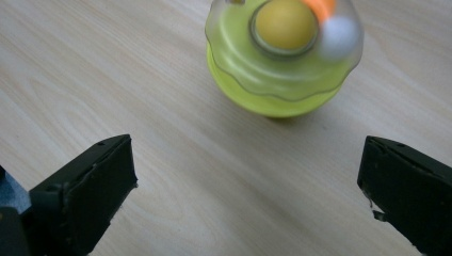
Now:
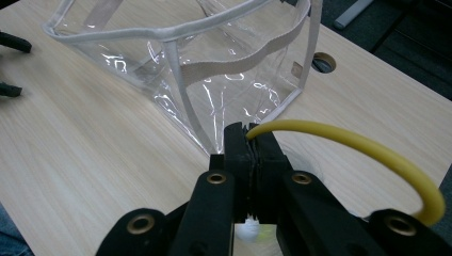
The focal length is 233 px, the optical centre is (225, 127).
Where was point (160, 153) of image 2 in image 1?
out of view
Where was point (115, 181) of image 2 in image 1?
[74, 29]
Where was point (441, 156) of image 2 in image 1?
out of view
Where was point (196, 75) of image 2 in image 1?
out of view
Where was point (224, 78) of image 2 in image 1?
out of view
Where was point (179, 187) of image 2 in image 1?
[173, 18]
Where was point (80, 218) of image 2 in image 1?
[31, 85]
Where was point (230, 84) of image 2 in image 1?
out of view
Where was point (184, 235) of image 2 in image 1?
on the gripper
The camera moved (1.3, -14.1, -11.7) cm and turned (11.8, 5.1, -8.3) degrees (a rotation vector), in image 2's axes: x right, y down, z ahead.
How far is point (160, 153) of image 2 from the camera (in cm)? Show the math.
Match in image 1: out of view, so can't triangulate
Estimated depth ~ 34.5 cm
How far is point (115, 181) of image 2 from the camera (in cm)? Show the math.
Match in image 1: (74, 29)
Lens distortion: small
With the camera's turn undone = (74, 29) rotated by (-11.8, -5.1, 8.3) degrees = (68, 56)
Parallax in y = 56 - 181 = -125 px
Pixels from centre = 56 - 127 = -71 px
Depth = (focal length * move down - pixels from centre * move ahead) / parallax = (233 * (-14.1) - (-71) * (-11.7)) / (-125) = (-3285.3 - 830.7) / (-125) = -4116 / (-125) = 32.9 cm
